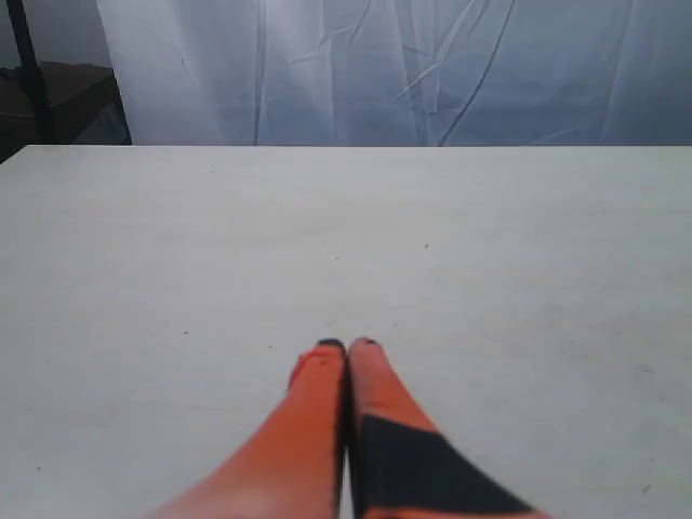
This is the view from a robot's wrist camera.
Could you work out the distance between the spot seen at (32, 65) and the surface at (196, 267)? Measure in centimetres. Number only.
49.9
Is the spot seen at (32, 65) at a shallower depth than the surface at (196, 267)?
Nope
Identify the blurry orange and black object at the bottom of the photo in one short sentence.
It looks like the pair of fingers of the gripper.
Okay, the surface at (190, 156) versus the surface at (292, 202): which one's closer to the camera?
surface at (292, 202)
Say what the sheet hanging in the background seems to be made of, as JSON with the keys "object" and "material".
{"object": "hanging sheet", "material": "fabric or plastic"}
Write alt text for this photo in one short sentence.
A gripper's orange and black fingers reach over a pale, nearly bare surface with a creased sheet behind it.
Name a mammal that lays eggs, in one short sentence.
The platypus is a mammal that lays eggs.
